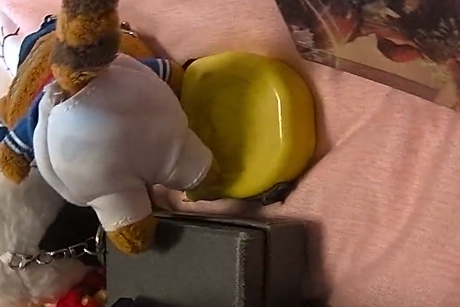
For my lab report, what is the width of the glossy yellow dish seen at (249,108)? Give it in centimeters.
3.7
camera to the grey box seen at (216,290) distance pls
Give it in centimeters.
12.1
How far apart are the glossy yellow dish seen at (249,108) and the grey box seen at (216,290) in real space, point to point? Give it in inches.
2.1
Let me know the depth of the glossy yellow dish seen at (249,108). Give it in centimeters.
13.2
